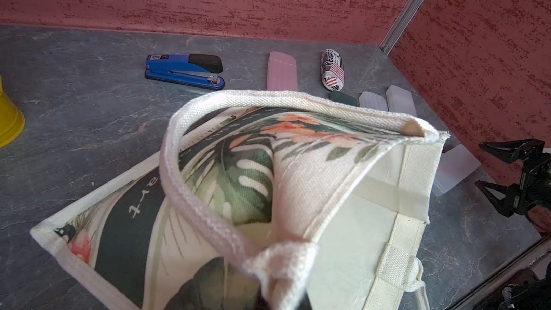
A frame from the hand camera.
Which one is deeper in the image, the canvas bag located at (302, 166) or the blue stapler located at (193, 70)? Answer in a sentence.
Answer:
That's the blue stapler.
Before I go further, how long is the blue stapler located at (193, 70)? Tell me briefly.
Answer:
Probably 13.9 cm.
